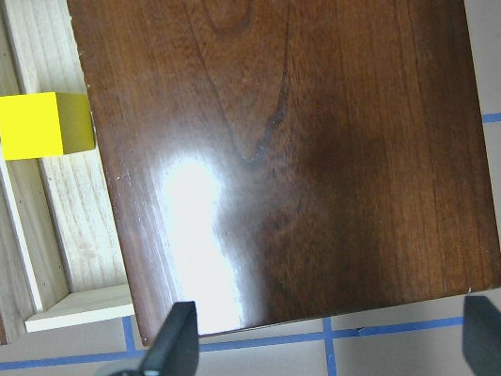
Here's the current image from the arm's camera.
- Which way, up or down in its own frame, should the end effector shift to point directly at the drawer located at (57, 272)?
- down
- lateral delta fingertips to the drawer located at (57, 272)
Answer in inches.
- left: 8.8 in
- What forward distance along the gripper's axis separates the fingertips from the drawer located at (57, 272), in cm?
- 22.4 cm
